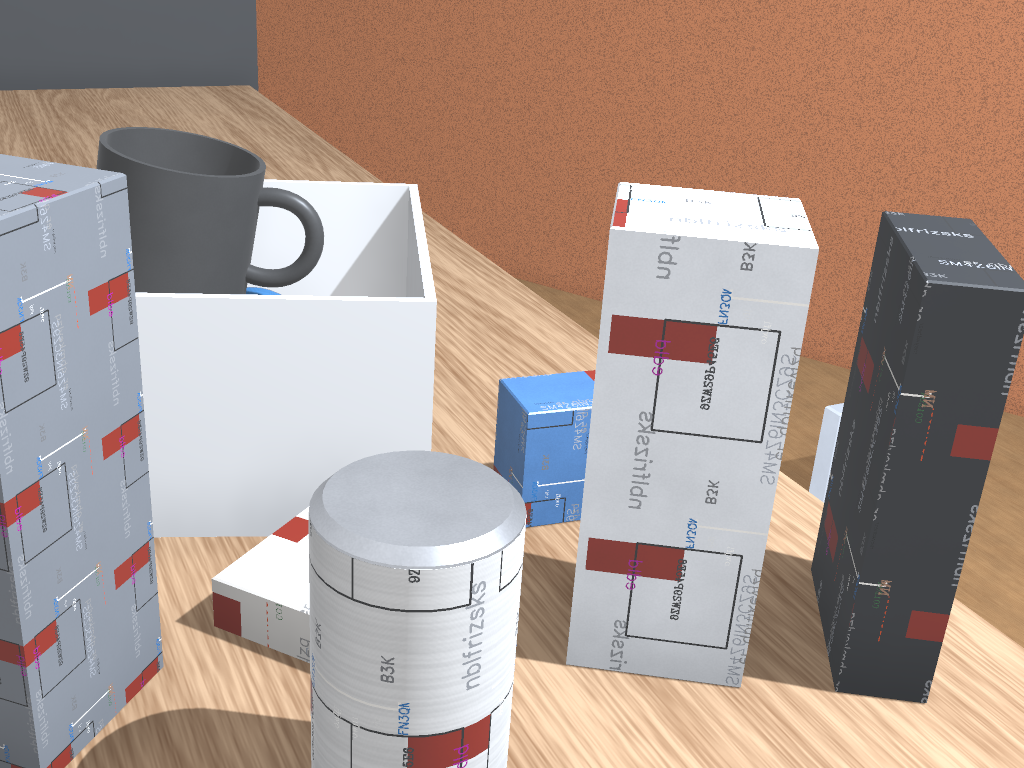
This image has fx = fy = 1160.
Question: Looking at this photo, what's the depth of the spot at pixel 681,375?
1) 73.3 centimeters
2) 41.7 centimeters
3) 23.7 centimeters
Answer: 2)

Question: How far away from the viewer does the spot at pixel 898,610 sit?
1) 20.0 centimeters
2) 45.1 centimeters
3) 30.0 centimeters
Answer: 2)

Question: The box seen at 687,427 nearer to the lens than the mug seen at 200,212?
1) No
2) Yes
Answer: 2)

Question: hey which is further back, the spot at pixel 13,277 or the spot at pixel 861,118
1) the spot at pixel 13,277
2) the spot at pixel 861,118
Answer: 2)

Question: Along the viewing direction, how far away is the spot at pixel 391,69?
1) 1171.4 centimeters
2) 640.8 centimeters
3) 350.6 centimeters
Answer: 3)

